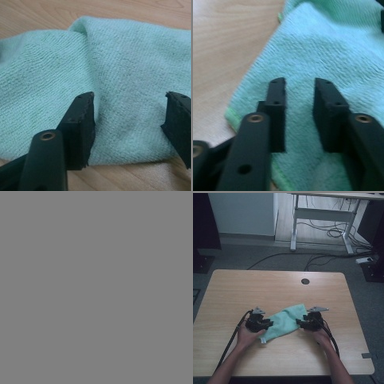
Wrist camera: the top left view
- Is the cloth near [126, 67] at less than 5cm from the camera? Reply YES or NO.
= NO
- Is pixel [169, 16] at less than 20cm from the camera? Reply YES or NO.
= YES
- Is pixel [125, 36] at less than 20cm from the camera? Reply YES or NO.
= YES
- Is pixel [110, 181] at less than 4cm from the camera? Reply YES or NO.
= NO
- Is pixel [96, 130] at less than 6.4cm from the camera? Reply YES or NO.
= NO
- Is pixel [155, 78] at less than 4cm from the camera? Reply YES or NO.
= NO
